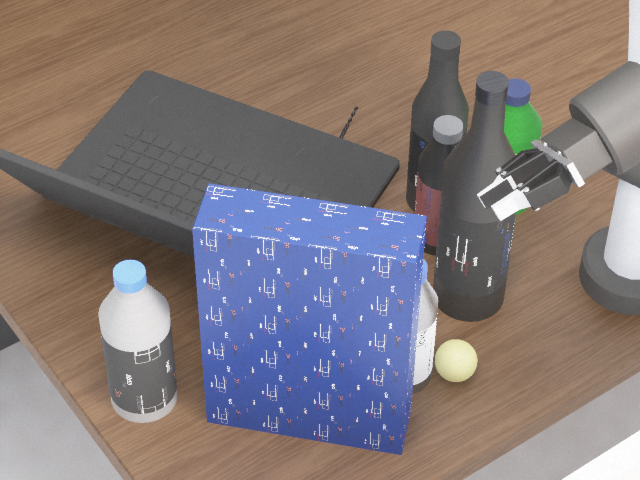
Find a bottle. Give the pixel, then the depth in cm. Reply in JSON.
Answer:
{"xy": [138, 346], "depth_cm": 149.6}

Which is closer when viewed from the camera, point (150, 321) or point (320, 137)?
point (150, 321)

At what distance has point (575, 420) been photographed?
2.595m

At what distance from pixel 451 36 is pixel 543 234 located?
0.866 feet

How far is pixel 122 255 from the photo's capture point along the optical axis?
1.734 meters

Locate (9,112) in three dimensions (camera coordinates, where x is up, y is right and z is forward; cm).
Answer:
(15.0, -36.5, 188.6)

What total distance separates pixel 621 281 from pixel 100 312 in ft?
1.788

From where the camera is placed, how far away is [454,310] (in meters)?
1.667

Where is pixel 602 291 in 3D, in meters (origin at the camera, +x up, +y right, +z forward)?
(-0.054, 0.294, 1.670)

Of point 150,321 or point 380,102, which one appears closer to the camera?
point 150,321

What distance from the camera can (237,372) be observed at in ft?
4.966

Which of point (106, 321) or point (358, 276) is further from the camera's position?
point (106, 321)

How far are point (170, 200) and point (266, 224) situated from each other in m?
0.411

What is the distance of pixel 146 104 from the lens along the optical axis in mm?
1879

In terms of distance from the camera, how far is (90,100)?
1.901 m

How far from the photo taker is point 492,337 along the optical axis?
1.660 metres

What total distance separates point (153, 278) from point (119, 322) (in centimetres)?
23.1

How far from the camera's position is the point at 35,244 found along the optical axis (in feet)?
5.721
